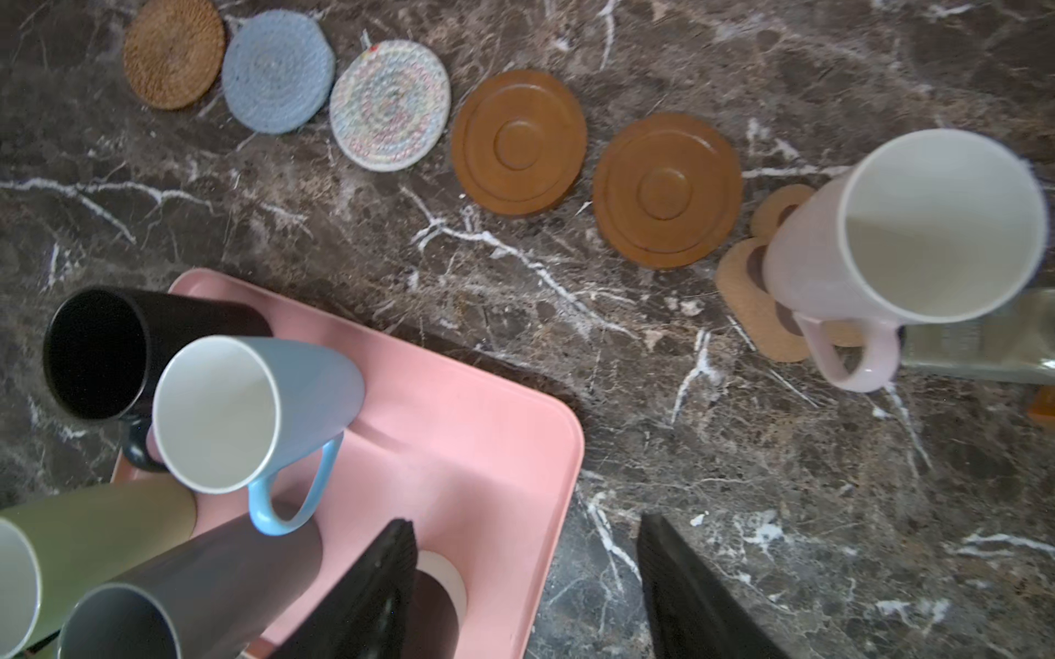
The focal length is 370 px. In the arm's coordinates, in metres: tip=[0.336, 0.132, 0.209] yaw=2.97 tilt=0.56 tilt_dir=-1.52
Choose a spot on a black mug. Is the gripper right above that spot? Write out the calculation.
Black mug: pixel (115, 335)
Going straight down, the gripper lands at: (558, 418)
Offset right in the image ≈ -0.317 m
Offset up in the image ≈ 0.062 m
Image right, in the arm's axes = (cos(yaw), sin(yaw)) = (cos(2.97), sin(2.97)) = (-0.985, 0.171)
Image up, in the arm's axes = (-sin(yaw), cos(yaw)) = (-0.171, -0.985)
Move = offset right × image right + offset up × image up = -0.317 × (-0.985, 0.171) + 0.062 × (-0.171, -0.985) = (0.302, -0.115) m
Goal = tip + move = (0.336, 0.132) + (0.302, -0.115) = (0.638, 0.017) m
Distance to move = √(0.302² + (-0.115)²) = 0.323 m
Lined up (within 0.02 m)? 0.323 ≥ 0.02, so no
